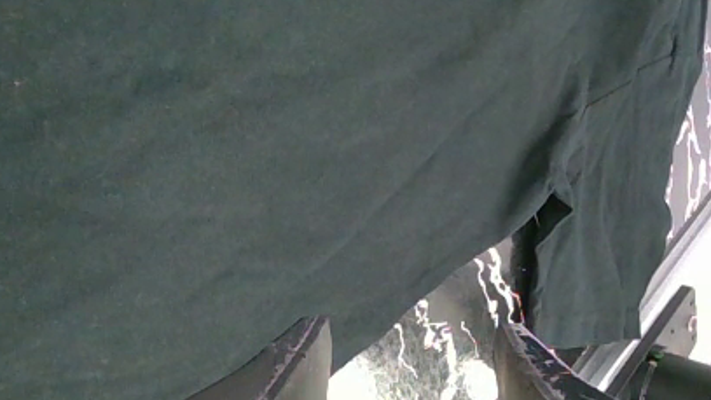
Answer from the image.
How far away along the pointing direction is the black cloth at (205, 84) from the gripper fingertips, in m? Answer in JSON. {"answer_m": 0.106}
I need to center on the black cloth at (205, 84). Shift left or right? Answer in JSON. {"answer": "left"}
